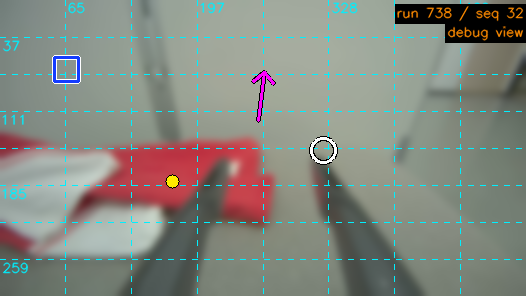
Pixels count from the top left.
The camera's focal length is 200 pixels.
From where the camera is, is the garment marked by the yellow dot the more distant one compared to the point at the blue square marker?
no

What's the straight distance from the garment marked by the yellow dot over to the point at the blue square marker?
66.6 centimeters

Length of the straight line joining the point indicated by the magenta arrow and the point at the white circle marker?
37.8 centimeters

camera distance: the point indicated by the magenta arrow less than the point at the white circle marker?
no

